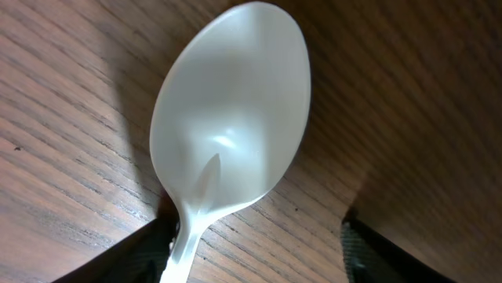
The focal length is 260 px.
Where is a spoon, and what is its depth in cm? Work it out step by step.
Position in the image: (230, 112)
Edges: (153, 117), (285, 170)
Span in pixels = sqrt((285 - 153)^2 + (170 - 117)^2) = 142 px
Physical span: about 4.0 cm
Distance from the camera = focal length * physical span / span in pixels = 260 * 4.0 / 142 = 7.3 cm
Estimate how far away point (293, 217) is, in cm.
9.3
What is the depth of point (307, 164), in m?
0.083
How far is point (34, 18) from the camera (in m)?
0.063
